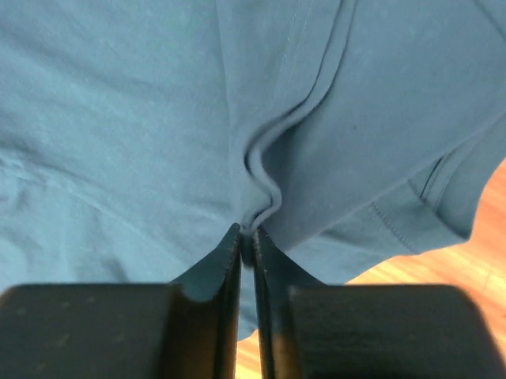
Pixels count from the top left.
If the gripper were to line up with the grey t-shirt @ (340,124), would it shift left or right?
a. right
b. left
a
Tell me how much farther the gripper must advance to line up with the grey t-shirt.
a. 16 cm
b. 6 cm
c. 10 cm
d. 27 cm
b
